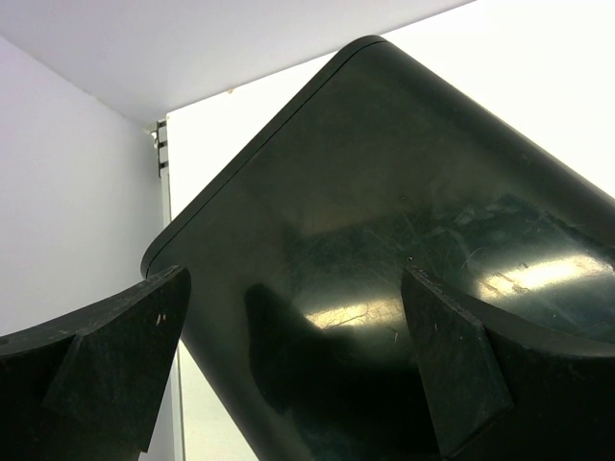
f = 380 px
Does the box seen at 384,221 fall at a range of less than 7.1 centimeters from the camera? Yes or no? no
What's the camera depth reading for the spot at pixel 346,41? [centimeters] 40.2
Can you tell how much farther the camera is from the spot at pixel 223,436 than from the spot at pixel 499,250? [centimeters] 21.3
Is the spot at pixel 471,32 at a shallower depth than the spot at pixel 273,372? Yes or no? no
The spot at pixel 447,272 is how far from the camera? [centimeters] 14.8
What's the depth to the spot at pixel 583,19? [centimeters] 32.9
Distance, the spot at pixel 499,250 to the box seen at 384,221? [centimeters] 4.5
